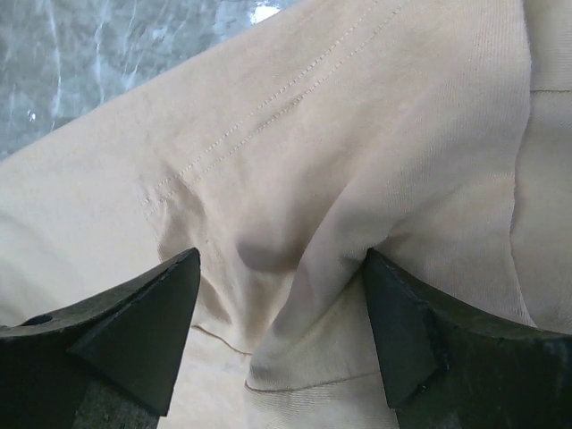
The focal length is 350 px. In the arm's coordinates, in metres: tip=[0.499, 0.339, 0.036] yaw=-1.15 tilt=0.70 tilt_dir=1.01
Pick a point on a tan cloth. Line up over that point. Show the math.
Tan cloth: pixel (399, 127)
Where the gripper would land: (293, 246)
Gap right in the image ~ 0.043 m
Gap up in the image ~ 0.054 m
Image right, in the arm's axes = (cos(yaw), sin(yaw)) = (cos(-1.15), sin(-1.15)) = (0.408, -0.913)
Image up, in the arm's axes = (-sin(yaw), cos(yaw)) = (0.913, 0.408)
Move = gap right * image right + gap up * image up = 0.043 * (0.408, -0.913) + 0.054 * (0.913, 0.408) = (0.067, -0.017) m
Goal = tip + move = (0.499, 0.339) + (0.067, -0.017) = (0.566, 0.322) m
Distance to move = sqrt(0.067**2 + (-0.017)**2) = 0.069 m
Lined up to begin with (within 0.02 m)? 0.069 >= 0.02, so no
